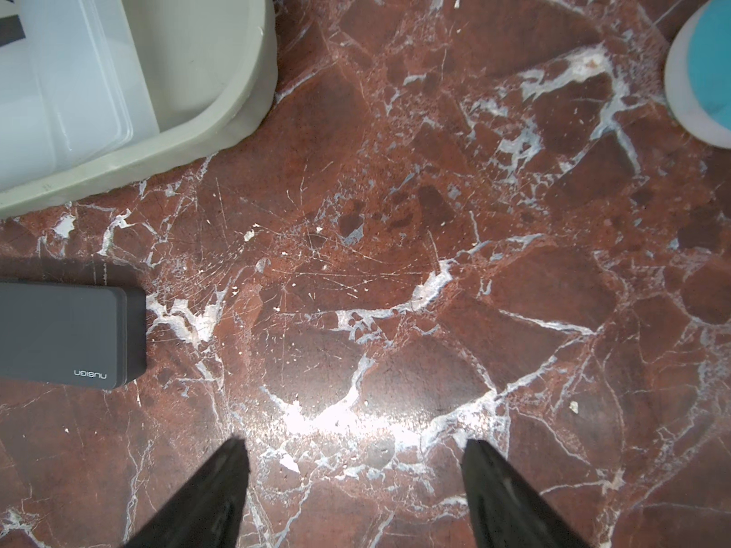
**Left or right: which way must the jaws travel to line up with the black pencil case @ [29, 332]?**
left

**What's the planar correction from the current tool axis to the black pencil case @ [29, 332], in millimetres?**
241 mm left and 48 mm down

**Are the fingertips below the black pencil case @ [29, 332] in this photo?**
yes

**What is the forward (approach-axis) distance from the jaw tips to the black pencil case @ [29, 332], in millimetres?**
120 mm

